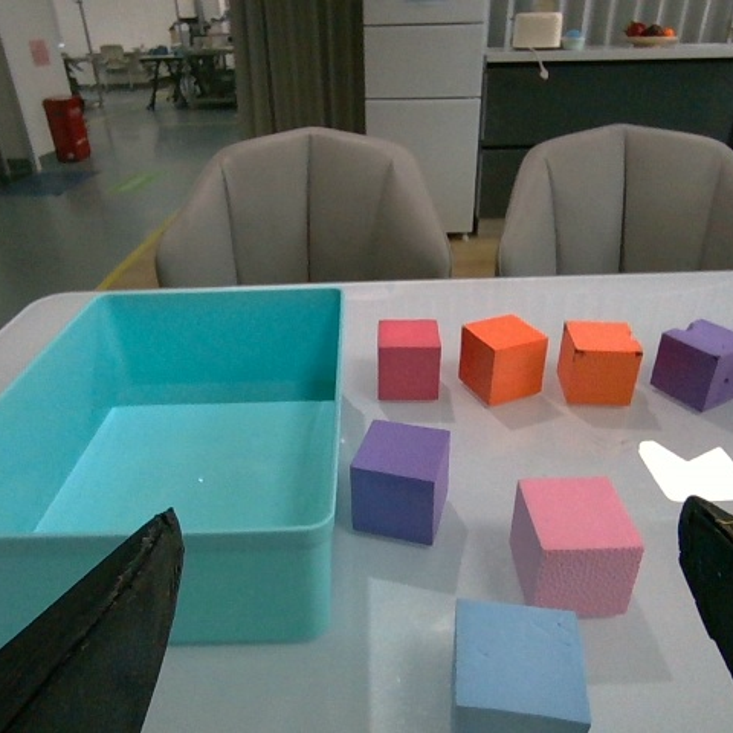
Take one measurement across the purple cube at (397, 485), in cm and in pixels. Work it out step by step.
True size ~ 8.1 cm
Endpoints: (389, 538), (407, 425)
Size in pixels = sqrt((407 - 389)**2 + (538 - 425)**2) = 114 px
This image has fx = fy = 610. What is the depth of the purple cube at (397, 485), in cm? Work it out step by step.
Distance from the camera = focal length * true size / size in pixels = 610 * 8.1 / 114 = 43.3 cm
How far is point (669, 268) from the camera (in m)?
1.008
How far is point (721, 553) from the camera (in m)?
0.089
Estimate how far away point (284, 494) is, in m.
0.481
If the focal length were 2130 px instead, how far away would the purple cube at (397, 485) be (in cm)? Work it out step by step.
Distance from the camera = focal length * true size / size in pixels = 2130 * 8.1 / 114 = 151.3 cm
